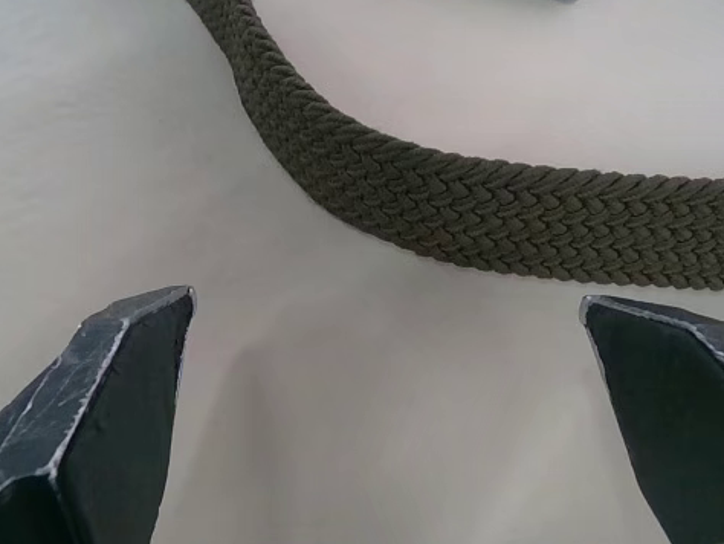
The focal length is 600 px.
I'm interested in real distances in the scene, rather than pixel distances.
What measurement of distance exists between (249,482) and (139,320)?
44 millimetres

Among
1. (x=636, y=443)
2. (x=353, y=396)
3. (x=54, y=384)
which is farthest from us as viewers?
(x=353, y=396)

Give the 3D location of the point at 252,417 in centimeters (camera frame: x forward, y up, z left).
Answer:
(11.5, -2.8, 2.1)

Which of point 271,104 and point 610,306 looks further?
point 271,104

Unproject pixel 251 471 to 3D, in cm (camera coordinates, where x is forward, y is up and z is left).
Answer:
(10.9, -3.6, 2.0)

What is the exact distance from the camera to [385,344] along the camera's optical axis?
0.411 ft

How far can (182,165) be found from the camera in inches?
5.88

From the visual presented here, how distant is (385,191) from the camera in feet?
0.450

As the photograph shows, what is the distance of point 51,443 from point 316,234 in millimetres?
88

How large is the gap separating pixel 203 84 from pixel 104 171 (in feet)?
0.130

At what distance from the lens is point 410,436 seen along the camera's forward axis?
115 millimetres

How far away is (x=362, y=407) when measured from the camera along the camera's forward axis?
0.118m

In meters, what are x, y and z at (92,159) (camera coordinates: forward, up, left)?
(0.147, 0.028, 0.067)

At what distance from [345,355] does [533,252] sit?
4.7 centimetres

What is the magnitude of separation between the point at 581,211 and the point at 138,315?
8.9 cm

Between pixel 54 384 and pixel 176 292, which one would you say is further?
pixel 176 292

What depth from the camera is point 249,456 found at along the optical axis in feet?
0.363

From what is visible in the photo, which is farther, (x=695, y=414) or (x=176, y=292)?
(x=176, y=292)

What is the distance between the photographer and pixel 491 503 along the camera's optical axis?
0.108 metres

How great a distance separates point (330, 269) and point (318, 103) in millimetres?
39

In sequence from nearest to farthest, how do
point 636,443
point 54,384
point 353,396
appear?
point 54,384
point 636,443
point 353,396

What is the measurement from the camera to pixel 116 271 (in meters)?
0.130

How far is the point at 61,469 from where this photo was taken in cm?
5.8
